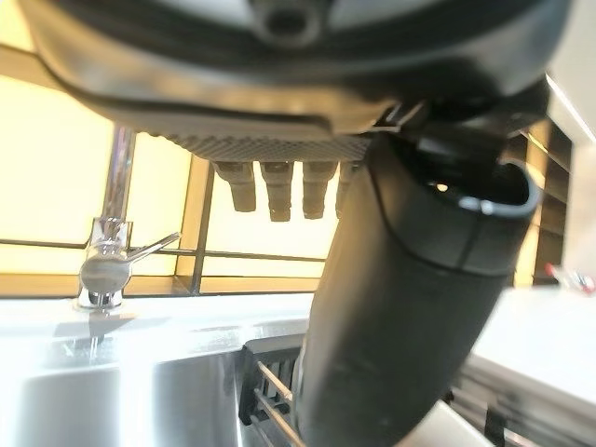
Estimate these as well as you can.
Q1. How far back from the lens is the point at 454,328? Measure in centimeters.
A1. 6.2 cm

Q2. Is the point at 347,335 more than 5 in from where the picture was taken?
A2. Nope

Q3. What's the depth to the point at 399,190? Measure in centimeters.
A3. 5.5 cm

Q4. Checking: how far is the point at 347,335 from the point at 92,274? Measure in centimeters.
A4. 33.7 cm

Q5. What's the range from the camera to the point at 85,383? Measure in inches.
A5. 11.5 in

